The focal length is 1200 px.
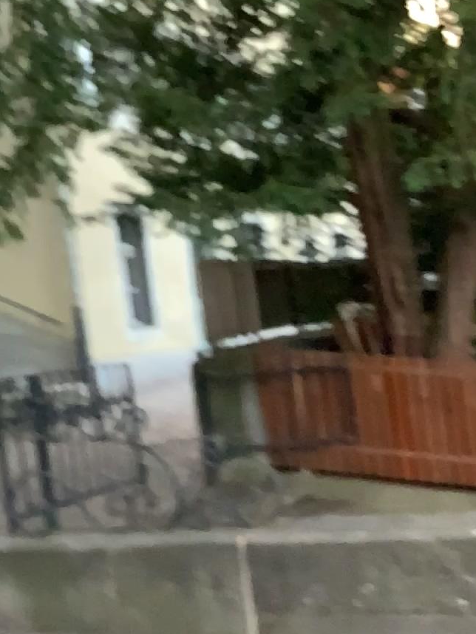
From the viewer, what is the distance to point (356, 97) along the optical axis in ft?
15.6

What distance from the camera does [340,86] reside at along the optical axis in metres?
4.77

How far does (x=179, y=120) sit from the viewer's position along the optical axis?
16.3 ft

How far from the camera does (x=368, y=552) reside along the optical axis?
15.7ft

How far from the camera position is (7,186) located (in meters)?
4.85
